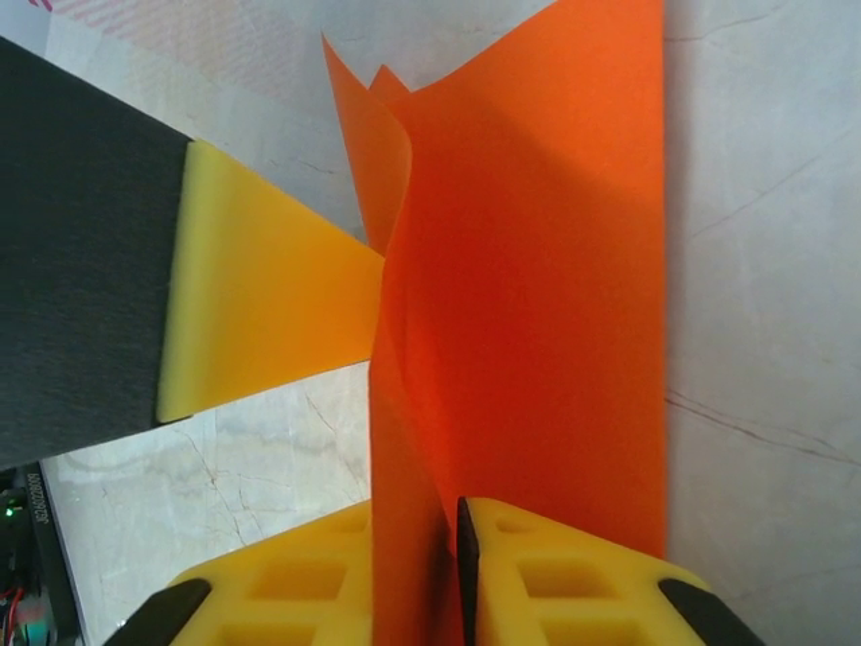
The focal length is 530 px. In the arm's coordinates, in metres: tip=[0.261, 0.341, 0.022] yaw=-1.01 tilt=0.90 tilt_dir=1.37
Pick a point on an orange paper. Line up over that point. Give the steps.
Orange paper: at (509, 178)
Going straight down, the gripper lands at: (460, 516)
Error right in the picture ≈ 0.012 m
Error up in the picture ≈ 0.062 m
Picture right, in the arm's axes = (cos(yaw), sin(yaw)) = (cos(-1.01), sin(-1.01)) = (0.532, -0.847)
Picture up, in the arm's axes = (-sin(yaw), cos(yaw)) = (0.847, 0.532)
Move = error right * picture right + error up * picture up = 0.012 * (0.532, -0.847) + 0.062 * (0.847, 0.532) = (0.059, 0.023) m
New position = tip + move = (0.261, 0.341) + (0.059, 0.023) = (0.320, 0.364) m
Length of the move = sqrt(0.059^2 + 0.023^2) = 0.063 m
Lined up before the move (within 0.02 m)? 0.063 >= 0.02, so no
